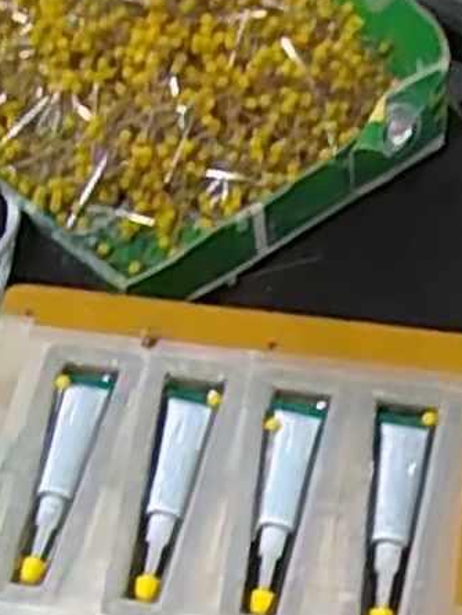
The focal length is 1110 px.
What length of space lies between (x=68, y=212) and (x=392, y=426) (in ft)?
0.653

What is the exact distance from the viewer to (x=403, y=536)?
0.399 metres

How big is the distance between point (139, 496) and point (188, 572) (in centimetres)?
3.6

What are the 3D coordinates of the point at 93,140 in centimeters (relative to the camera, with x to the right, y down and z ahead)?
(-6.4, -7.9, 53.8)

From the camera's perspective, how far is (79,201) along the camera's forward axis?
0.535 metres

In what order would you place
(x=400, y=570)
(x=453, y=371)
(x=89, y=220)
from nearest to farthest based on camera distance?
(x=400, y=570), (x=453, y=371), (x=89, y=220)

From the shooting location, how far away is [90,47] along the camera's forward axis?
0.551 metres

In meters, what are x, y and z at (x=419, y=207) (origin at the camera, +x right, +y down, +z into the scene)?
(0.092, -0.048, 0.540)

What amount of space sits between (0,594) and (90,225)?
0.195 meters

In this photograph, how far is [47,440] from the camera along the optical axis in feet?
1.415

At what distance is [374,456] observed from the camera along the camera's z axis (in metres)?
0.418

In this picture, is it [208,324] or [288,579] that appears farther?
[208,324]

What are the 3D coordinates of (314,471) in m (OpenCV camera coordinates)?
(0.031, 0.062, 0.414)

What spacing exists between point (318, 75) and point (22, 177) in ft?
0.495

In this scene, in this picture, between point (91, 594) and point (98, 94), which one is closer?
point (91, 594)

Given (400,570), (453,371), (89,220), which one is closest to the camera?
(400,570)

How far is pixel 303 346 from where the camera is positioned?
1.458ft

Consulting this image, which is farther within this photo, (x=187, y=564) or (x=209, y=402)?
(x=209, y=402)

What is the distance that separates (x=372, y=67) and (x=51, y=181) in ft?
0.561

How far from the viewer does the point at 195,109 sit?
1.739 feet

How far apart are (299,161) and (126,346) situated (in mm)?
139

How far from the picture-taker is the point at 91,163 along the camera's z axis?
53.5 centimetres

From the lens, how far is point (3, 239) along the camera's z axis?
0.521 metres
